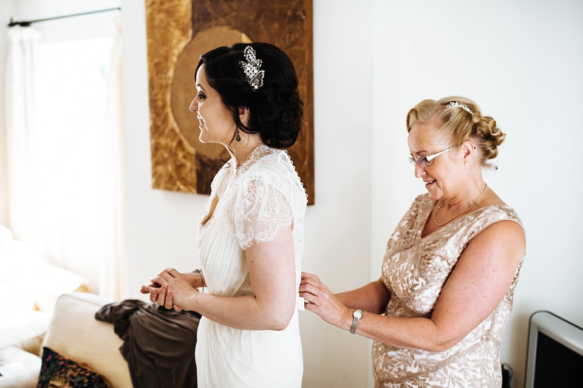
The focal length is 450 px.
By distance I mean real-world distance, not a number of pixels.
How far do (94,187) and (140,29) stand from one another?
6.64ft

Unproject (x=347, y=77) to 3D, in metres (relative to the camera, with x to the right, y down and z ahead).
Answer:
(0.23, -0.48, 1.85)

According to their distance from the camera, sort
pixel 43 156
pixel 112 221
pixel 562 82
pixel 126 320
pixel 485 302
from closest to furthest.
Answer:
pixel 485 302 < pixel 562 82 < pixel 126 320 < pixel 112 221 < pixel 43 156

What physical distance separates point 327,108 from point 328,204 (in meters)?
0.42

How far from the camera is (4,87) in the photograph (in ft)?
14.6

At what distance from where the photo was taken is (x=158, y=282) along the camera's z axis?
1203 mm

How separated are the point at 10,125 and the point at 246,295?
429cm

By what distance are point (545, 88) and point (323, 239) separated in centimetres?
110

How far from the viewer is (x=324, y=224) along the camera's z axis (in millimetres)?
1987

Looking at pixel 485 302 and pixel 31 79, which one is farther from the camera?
pixel 31 79

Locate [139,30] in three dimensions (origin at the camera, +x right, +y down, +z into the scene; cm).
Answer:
(-89, -96, 262)

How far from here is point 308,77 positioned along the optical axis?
1.86 metres

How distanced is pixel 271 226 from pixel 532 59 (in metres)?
1.42

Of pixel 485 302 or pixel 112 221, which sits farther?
pixel 112 221

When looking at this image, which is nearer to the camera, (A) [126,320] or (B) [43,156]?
(A) [126,320]

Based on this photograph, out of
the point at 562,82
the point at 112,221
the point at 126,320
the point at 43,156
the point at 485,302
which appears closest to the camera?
the point at 485,302

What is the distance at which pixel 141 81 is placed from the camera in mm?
2662

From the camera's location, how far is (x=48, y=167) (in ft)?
14.5

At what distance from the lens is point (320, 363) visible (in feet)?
6.84

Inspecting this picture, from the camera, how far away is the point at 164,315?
6.96 ft

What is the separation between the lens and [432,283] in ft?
4.16

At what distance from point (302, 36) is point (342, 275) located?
3.40 feet

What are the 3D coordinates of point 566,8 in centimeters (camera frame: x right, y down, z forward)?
(107, -73, 175)
